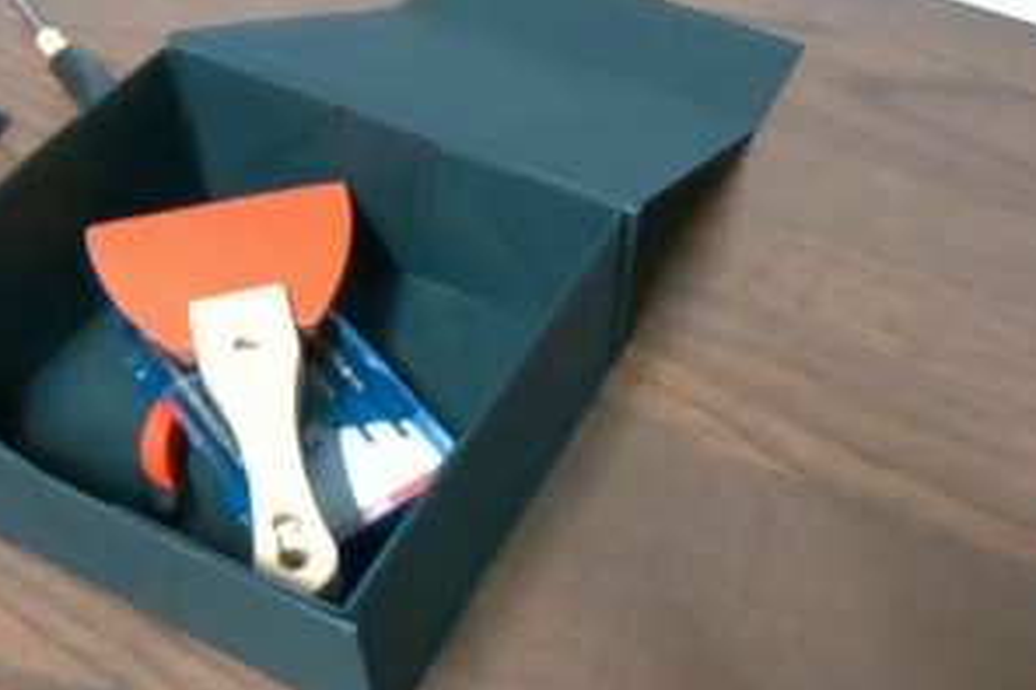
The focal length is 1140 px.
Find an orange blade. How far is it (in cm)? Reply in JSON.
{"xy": [204, 250], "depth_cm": 41.1}
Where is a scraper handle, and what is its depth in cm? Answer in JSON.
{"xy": [243, 320], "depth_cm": 38.9}
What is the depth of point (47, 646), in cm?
37.4
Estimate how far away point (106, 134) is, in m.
0.416
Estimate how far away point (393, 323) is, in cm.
45.9
